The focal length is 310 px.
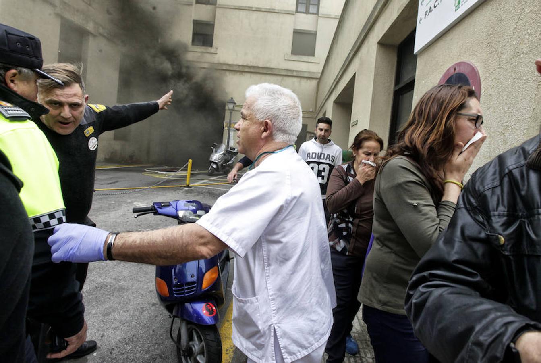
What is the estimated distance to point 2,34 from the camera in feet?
3.48

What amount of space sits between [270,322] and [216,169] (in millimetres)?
12882

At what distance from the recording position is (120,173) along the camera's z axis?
11.8 meters

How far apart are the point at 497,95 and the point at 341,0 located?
19.6 meters

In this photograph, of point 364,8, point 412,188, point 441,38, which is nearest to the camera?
point 412,188

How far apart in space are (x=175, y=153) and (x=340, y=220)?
18.7 metres

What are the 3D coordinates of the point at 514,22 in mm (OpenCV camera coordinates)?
(1484, -966, 1865)

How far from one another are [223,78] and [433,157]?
18511mm

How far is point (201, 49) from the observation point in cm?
1839

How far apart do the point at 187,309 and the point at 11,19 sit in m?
13.8

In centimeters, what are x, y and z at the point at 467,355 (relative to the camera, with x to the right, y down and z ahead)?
(40, 35, 62)

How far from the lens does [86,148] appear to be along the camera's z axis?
88.9 inches

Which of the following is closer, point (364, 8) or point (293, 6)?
point (364, 8)

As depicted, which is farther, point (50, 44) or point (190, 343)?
point (50, 44)

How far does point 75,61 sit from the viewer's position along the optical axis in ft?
46.5

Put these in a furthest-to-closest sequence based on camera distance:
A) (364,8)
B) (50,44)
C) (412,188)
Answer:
(50,44), (364,8), (412,188)

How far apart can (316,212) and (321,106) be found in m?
14.4

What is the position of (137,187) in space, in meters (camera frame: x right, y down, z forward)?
(-3.76, 0.18, 8.70)

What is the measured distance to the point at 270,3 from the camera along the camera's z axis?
18219 millimetres

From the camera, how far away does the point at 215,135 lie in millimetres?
20000

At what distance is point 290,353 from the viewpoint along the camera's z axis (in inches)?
47.9

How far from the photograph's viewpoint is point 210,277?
7.27ft
